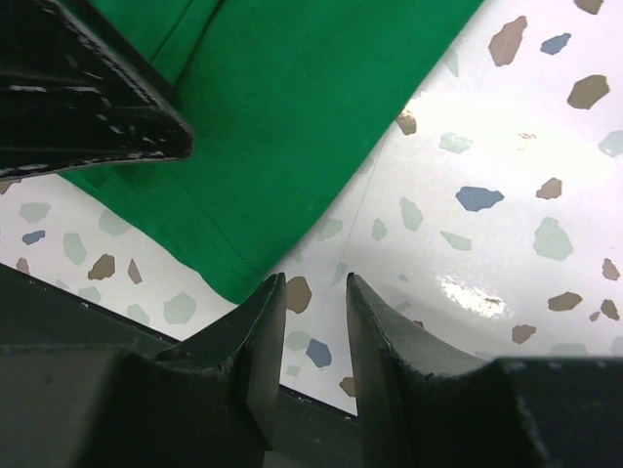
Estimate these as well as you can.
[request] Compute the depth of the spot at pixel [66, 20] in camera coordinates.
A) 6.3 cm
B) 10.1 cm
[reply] B
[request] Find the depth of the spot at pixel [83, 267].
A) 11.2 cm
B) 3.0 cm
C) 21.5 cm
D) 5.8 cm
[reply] C
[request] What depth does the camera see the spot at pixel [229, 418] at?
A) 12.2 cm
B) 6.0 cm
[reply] B
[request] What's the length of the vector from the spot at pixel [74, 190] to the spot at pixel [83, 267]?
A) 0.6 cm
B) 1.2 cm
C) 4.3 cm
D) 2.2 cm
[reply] C
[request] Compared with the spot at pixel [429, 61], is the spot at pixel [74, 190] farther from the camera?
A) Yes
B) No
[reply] A
